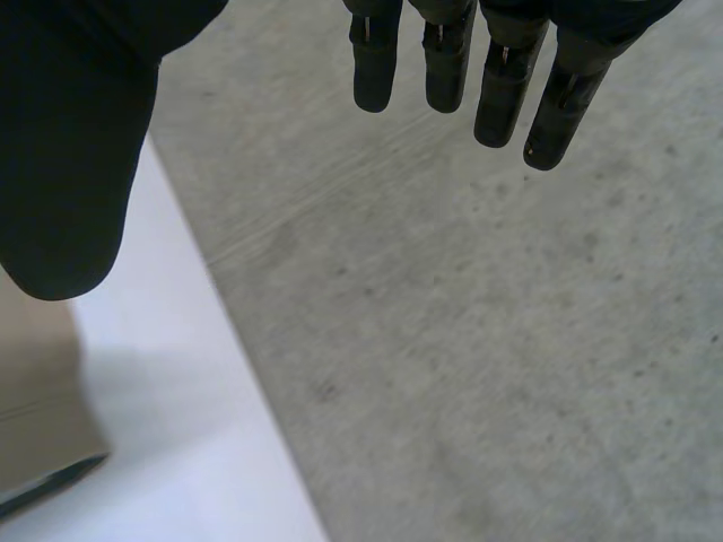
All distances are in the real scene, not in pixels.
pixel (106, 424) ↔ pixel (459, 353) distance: 13.0 in
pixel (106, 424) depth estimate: 12.1 in
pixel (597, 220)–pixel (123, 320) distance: 18.3 in
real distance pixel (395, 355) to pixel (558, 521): 8.9 in
